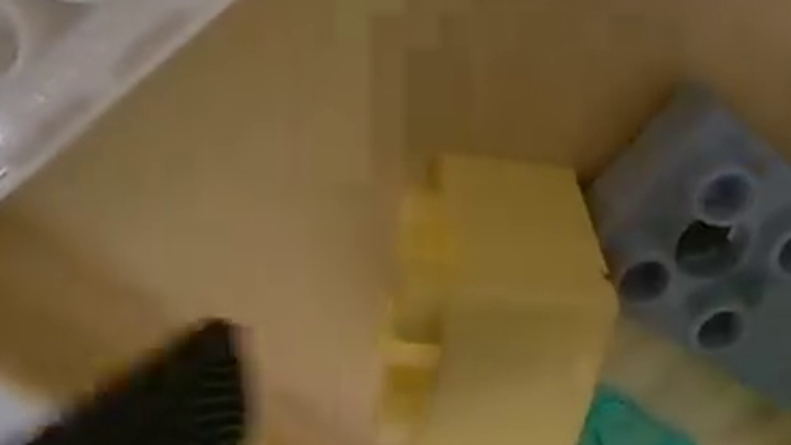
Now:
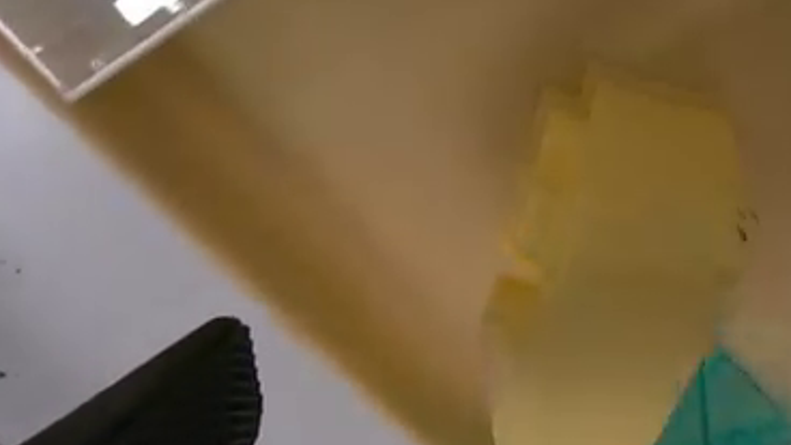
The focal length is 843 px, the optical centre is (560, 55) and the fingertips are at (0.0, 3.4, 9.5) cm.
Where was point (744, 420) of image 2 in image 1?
out of view
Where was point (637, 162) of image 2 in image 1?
[496, 225]
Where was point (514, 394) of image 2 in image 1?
out of view
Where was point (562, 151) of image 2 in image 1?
[422, 227]
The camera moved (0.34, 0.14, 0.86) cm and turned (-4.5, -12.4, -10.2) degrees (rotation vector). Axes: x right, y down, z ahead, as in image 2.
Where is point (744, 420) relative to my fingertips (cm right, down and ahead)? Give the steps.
In image 1: out of view, so can't triangulate
Depth by eye ≈ 13.5 cm
Right of the camera = (x - centre x) × depth / focal length = (744 - 560) × 13.5 / 843 = 2.9 cm
Down from the camera = (y - centre y) × depth / focal length = (420 - 55) × 13.5 / 843 = 5.8 cm
From the fingertips = (right, down, depth) - fingertips = (2.9, 5.8, 13.5) - (0.0, 3.4, 9.5) = (2.9, 2.4, 4.0) cm
If I closed now, would that point be between the fingertips? no
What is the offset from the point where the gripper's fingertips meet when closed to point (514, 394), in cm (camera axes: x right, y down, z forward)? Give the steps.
In image 1: out of view, so can't triangulate
Depth by eye ≈ 10.4 cm
Right of the camera = (x - centre x) × depth / focal length = (514 - 560) × 10.4 / 843 = -0.6 cm
Down from the camera = (y - centre y) × depth / focal length = (394 - 55) × 10.4 / 843 = 4.2 cm
From the fingertips = (right, down, depth) - fingertips = (-0.6, 4.2, 10.4) - (0.0, 3.4, 9.5) = (-0.6, 0.8, 0.9) cm
If I closed now, would that point be between the fingertips? maybe
